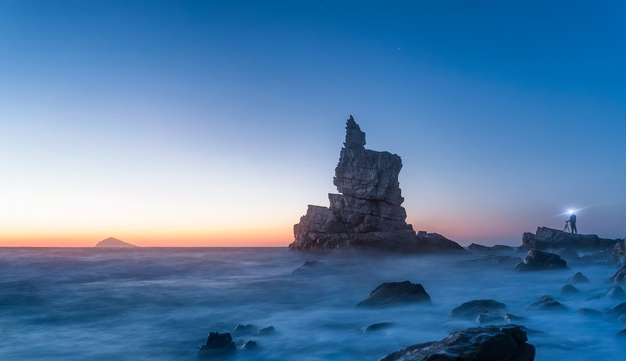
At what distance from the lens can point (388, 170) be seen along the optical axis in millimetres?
52094

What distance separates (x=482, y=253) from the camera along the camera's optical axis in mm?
44125

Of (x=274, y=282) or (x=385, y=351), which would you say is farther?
(x=274, y=282)

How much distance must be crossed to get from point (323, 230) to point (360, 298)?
34318 millimetres

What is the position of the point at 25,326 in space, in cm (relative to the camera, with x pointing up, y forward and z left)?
(-506, 1386, 995)

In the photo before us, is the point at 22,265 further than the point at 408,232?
No

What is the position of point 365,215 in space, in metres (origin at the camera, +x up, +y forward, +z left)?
(-4.34, 50.19, -6.61)

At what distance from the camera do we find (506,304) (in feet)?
44.4

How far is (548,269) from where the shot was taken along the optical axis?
66.2ft

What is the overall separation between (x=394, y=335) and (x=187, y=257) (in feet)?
148

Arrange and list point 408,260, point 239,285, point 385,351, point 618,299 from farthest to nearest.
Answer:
point 408,260
point 239,285
point 618,299
point 385,351

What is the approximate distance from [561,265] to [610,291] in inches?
337

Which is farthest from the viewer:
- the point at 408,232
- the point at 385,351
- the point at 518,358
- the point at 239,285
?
the point at 408,232

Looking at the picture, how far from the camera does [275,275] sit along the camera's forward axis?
2688 centimetres

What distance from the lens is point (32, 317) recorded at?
15.2m

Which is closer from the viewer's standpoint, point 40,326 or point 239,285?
point 40,326

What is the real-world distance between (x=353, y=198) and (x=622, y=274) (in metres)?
37.3

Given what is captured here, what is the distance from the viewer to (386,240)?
45375 mm

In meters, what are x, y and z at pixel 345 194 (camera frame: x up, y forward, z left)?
(-1.79, 52.88, -4.31)

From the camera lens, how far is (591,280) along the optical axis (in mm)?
16875

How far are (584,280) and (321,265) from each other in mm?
17267

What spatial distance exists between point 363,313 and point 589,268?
16336 mm

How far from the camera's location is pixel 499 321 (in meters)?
9.91
